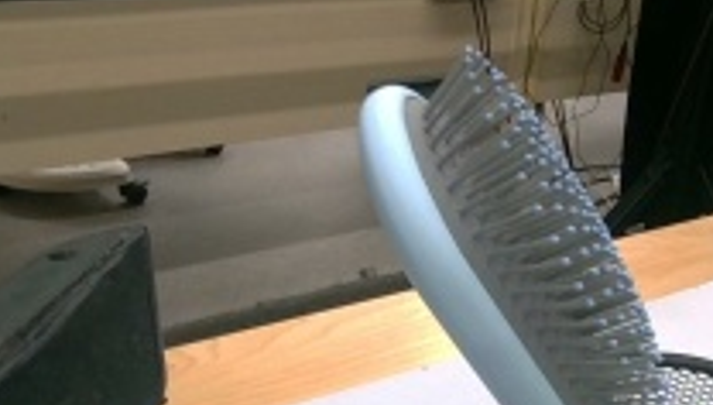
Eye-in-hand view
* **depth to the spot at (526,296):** 0.17 metres
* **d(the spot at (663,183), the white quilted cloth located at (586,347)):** not in the image
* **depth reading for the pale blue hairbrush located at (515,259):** 0.16 metres
